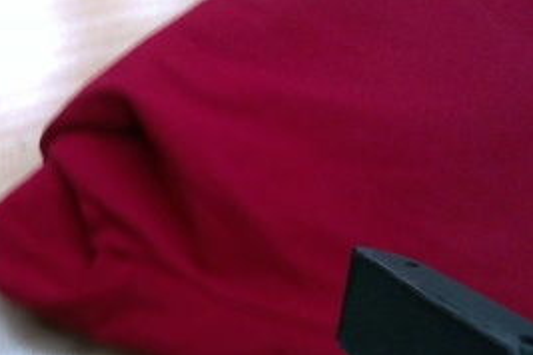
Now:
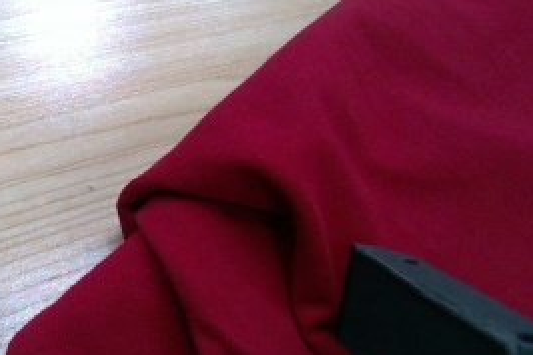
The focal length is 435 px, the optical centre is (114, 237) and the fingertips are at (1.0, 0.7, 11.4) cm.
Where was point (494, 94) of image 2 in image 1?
[272, 63]
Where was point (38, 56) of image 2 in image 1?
out of view
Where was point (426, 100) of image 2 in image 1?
[225, 69]
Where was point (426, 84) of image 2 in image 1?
[225, 60]
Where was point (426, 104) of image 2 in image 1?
[224, 71]
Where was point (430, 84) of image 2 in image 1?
[228, 60]
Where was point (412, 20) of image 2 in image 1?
[215, 28]
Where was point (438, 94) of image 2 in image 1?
[235, 65]
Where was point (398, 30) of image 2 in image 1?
[207, 33]
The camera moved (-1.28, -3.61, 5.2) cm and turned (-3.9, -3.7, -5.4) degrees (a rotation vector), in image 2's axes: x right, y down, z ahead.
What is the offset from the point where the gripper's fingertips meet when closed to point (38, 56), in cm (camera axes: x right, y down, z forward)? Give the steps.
Match in image 1: out of view, so can't triangulate
Estimated depth ~ 14.9 cm
Right of the camera = (x - centre x) * depth / focal length = (38 - 114) * 14.9 / 435 = -2.6 cm
Down from the camera = (y - centre y) * depth / focal length = (56 - 237) * 14.9 / 435 = -6.2 cm
From the fingertips = (right, down, depth) - fingertips = (-2.6, -6.2, 14.9) - (1.0, 0.7, 11.4) = (-3.6, -6.9, 3.5) cm
Between the fingers? no
